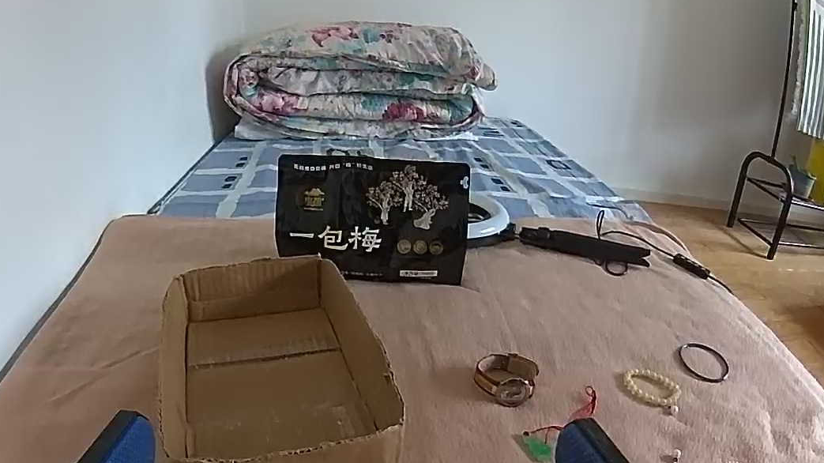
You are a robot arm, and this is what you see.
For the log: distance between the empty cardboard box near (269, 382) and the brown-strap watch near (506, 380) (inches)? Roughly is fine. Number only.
8

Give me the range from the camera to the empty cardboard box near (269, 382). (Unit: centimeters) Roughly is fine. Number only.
44

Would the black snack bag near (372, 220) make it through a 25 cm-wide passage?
Yes

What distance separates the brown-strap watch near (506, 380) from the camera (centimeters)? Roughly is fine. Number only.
41

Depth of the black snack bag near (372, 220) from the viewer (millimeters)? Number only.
588

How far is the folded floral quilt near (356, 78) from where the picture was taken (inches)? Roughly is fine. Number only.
49

